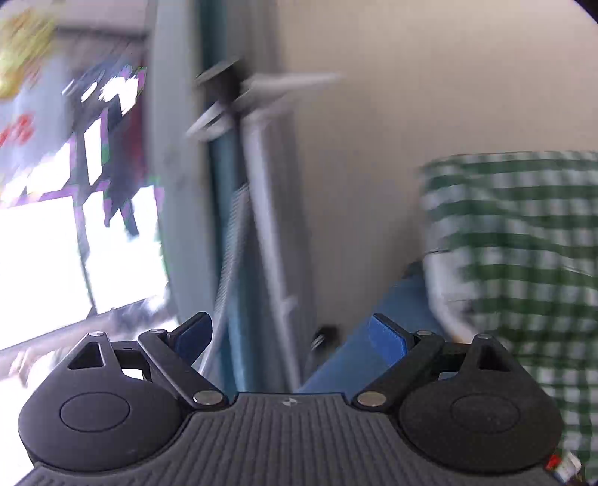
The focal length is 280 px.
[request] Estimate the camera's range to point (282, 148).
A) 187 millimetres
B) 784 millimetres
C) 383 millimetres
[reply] B) 784 millimetres
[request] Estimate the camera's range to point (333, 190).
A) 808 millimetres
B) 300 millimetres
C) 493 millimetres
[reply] A) 808 millimetres
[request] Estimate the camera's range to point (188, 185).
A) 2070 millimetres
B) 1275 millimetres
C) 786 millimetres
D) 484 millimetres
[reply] C) 786 millimetres
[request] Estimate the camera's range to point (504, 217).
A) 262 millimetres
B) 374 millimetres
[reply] B) 374 millimetres
